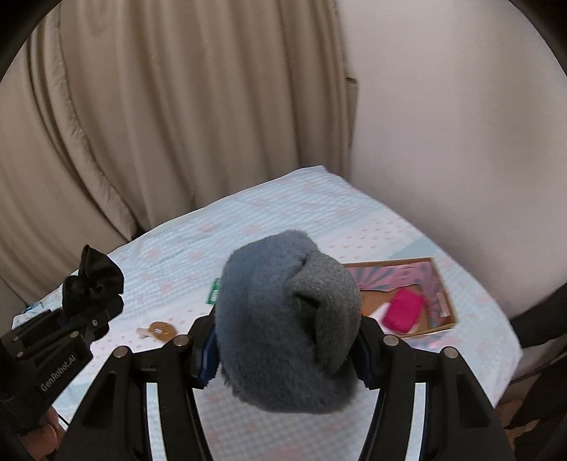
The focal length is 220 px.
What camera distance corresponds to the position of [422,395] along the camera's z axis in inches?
10.04

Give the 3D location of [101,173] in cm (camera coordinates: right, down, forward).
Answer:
(-65.6, -24.4, 56.8)

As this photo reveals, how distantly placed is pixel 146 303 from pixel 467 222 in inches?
38.01

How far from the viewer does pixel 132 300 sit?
523 millimetres

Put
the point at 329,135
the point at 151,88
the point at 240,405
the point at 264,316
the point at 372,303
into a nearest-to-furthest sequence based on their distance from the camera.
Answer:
1. the point at 264,316
2. the point at 240,405
3. the point at 372,303
4. the point at 151,88
5. the point at 329,135

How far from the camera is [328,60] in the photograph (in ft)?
2.055

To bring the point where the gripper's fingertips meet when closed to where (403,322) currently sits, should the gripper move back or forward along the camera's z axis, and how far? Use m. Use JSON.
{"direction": "forward", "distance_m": 0.207}

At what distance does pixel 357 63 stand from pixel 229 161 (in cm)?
63.4

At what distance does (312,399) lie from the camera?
0.218ft

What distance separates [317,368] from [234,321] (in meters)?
0.036

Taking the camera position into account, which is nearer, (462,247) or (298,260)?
(298,260)

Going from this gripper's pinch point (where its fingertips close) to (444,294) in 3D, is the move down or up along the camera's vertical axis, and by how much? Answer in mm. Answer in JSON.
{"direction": "down", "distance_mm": 60}

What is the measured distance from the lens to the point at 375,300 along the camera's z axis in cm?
41.7

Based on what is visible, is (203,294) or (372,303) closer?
(372,303)

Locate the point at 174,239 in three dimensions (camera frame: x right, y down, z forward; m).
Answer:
(-0.346, -0.004, 0.646)

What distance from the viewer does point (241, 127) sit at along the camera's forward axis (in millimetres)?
711

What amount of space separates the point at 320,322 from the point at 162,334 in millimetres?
477

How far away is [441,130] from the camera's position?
436 millimetres

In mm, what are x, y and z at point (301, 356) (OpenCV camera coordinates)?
(7, 41, 69)

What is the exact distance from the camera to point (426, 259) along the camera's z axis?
0.367 meters

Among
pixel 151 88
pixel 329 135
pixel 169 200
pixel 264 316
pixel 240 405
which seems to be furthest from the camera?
pixel 329 135

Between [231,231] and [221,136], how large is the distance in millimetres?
365

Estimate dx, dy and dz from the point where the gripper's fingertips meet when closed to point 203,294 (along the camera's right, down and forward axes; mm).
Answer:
(-195, 100, 384)

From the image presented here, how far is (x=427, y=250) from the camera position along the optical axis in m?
0.489

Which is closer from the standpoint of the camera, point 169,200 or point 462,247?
point 462,247

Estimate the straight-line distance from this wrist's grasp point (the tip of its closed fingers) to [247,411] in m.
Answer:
0.334

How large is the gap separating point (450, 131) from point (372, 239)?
39.9 cm
